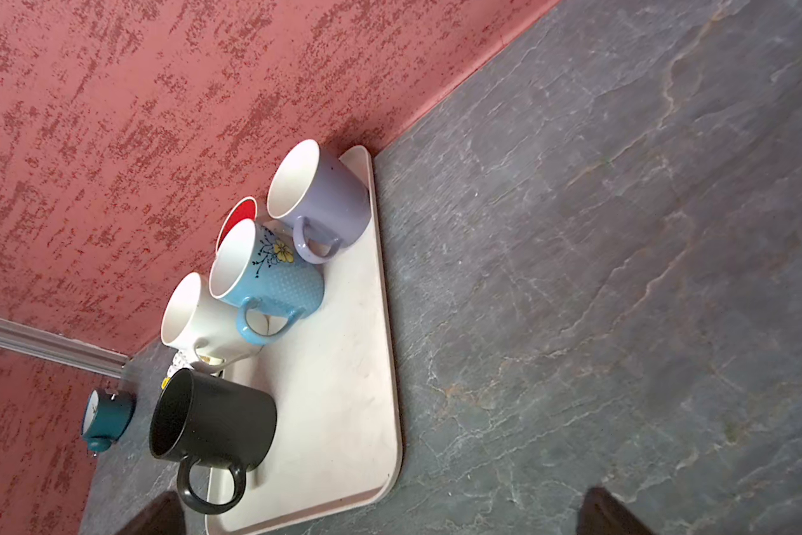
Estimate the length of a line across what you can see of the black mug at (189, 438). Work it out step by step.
Physical span ≈ 11.8 cm
Edges: (150, 425), (261, 462)
Span in the image = sqrt((261 - 150)^2 + (462 - 425)^2) = 117 px
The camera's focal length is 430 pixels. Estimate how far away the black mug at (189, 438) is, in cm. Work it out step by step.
Depth = focal length * physical span / span in the image = 430 * 11.8 / 117 = 43.4 cm
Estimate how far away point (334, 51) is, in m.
0.447
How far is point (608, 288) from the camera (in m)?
0.274
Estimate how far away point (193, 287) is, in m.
0.511
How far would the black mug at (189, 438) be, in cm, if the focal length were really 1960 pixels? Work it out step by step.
Depth = focal length * physical span / span in the image = 1960 * 11.8 / 117 = 197.7 cm
